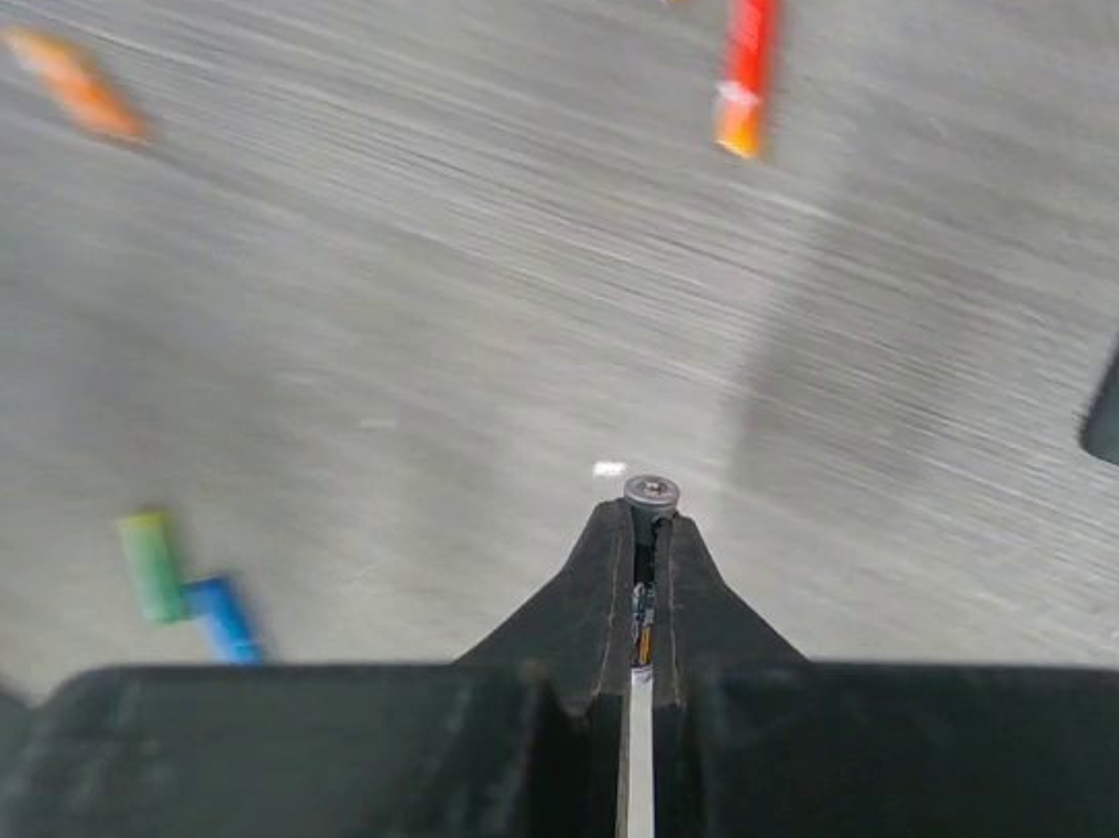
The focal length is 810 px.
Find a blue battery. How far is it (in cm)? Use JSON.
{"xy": [215, 605], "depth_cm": 28.9}
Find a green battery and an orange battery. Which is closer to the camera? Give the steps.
Green battery: pixel (147, 533), depth: about 29.0 cm
Orange battery: pixel (752, 17), depth: about 20.9 cm
Comparison: 20.9 < 29.0
Closer to the camera: orange battery
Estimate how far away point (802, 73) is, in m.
0.215
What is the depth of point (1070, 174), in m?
0.203
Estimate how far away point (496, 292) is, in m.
0.249
